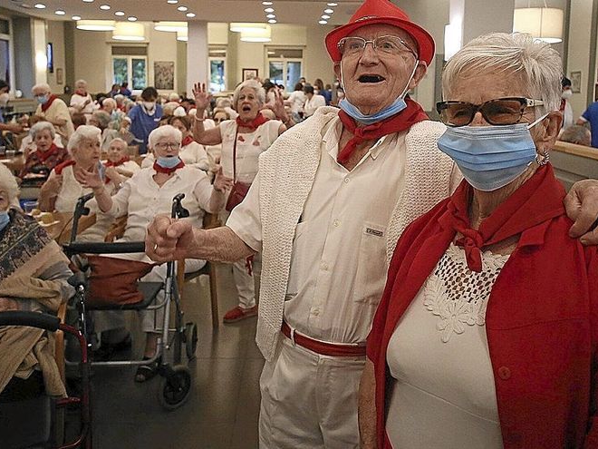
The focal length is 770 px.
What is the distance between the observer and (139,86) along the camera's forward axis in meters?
26.3

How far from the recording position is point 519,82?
4.48 ft

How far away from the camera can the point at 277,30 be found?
86.7ft

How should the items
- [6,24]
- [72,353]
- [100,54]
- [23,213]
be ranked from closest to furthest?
1. [23,213]
2. [72,353]
3. [6,24]
4. [100,54]

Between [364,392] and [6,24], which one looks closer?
[364,392]

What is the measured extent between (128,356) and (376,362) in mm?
3018

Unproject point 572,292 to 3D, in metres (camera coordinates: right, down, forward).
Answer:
(0.44, 0.11, 1.26)

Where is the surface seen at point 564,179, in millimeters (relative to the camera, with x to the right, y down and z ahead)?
(2269, -387, 6669)

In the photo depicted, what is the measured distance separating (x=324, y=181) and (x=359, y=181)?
0.09 metres

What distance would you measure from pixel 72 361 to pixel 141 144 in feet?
21.7

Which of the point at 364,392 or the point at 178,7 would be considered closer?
the point at 364,392

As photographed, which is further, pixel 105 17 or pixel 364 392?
pixel 105 17

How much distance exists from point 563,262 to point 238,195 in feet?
13.2

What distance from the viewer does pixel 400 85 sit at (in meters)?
1.82

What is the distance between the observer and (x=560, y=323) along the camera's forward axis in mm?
1264

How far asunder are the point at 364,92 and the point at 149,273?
2.83 metres

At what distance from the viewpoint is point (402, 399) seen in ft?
5.04

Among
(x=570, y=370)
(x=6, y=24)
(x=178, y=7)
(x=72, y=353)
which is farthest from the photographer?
(x=6, y=24)

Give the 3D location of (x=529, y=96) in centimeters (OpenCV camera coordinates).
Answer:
(40, -22, 137)

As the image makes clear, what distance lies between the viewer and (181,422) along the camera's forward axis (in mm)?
3550

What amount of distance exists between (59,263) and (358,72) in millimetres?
1831

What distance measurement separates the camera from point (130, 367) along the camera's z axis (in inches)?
164

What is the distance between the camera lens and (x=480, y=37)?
4.75ft
